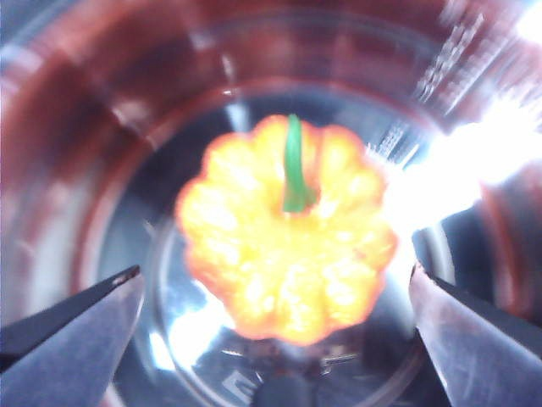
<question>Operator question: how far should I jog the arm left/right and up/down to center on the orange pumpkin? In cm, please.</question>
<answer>0.5 centimetres to the right; 1.6 centimetres up</answer>
